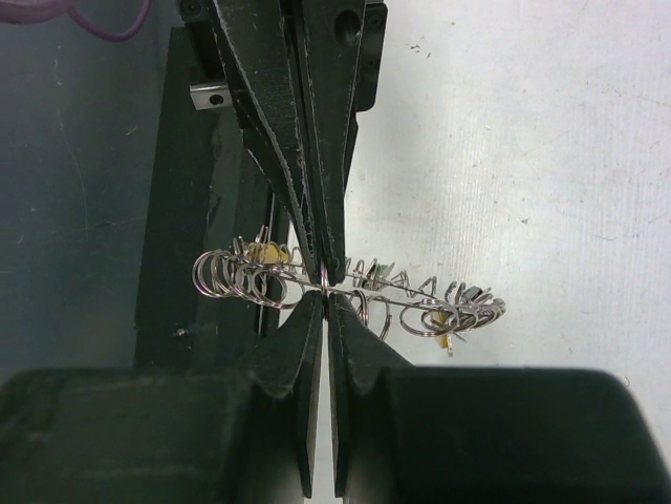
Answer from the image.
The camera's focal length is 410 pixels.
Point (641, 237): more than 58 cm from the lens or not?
No
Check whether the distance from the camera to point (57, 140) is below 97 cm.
Yes
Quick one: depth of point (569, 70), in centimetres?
Around 38.1 cm
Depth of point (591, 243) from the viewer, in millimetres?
Around 365 mm
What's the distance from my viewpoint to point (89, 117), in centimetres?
Around 46.5 cm
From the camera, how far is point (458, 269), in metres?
Around 0.383 m
